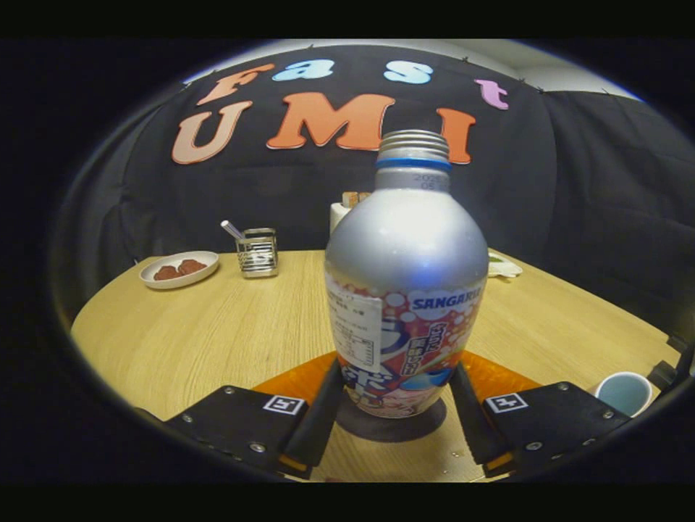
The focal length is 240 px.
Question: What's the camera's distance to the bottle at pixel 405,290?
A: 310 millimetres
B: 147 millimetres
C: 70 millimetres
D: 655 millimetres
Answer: C

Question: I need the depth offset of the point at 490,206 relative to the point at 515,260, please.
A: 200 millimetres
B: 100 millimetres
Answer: B

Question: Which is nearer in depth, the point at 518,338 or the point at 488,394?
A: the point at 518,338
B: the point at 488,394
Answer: B

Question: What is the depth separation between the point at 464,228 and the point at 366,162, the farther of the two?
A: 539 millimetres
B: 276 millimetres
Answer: A

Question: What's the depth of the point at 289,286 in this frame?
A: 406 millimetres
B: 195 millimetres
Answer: A

